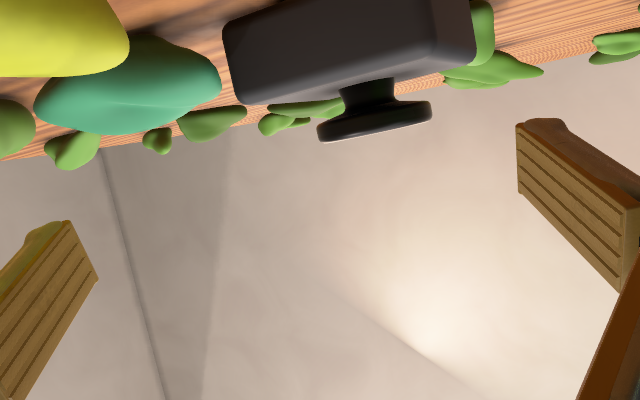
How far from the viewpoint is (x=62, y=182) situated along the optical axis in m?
2.57

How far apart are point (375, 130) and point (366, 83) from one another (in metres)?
0.03

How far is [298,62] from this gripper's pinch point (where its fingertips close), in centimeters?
10.4

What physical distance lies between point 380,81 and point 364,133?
3.3cm

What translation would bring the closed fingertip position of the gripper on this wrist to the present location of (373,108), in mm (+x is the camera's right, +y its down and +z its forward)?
(36, -49, 101)

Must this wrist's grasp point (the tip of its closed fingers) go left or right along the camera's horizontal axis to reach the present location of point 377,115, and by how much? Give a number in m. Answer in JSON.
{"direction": "right", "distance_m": 0.037}

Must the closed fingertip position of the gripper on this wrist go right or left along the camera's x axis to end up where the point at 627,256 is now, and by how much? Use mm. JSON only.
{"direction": "right", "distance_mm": 76}

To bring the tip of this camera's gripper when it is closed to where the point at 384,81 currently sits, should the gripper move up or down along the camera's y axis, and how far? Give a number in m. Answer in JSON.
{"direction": "up", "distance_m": 0.065}

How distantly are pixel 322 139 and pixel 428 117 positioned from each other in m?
0.06

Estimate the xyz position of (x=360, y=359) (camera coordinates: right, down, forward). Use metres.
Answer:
(0.181, 0.711, 2.330)

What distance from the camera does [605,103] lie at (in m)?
1.71

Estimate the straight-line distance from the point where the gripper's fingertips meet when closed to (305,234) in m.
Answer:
2.16

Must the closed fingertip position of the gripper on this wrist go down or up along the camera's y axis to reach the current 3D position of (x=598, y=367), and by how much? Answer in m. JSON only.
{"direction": "down", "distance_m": 0.023}

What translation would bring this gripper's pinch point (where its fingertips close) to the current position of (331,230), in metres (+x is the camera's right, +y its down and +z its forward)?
(0.058, 0.131, 2.091)

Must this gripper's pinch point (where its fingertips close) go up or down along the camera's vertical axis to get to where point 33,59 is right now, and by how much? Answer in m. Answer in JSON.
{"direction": "up", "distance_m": 0.030}

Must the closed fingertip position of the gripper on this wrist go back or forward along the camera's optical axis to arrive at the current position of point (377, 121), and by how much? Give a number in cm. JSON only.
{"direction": "forward", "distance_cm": 9.4}

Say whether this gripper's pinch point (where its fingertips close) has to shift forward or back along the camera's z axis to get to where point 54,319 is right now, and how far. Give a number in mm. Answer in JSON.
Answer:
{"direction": "back", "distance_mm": 21}

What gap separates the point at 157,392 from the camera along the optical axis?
2.92m

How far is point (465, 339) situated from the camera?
2092mm

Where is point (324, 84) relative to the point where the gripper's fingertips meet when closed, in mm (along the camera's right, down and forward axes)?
(10, -57, 82)
